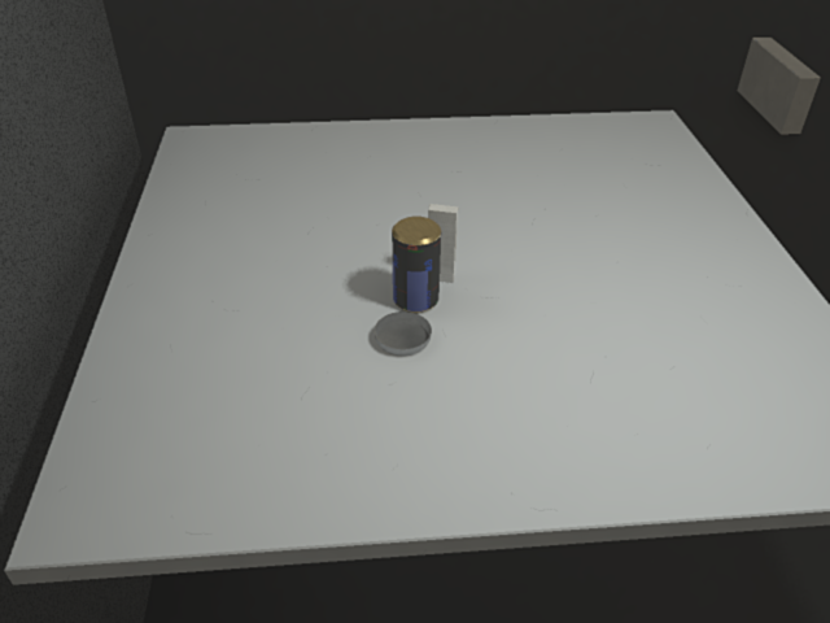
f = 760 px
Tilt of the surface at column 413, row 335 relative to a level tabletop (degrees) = 0
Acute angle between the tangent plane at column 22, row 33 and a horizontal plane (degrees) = 90
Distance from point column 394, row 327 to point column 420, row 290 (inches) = 2.5
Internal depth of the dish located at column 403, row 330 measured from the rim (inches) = 0.5
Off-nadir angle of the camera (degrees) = 50
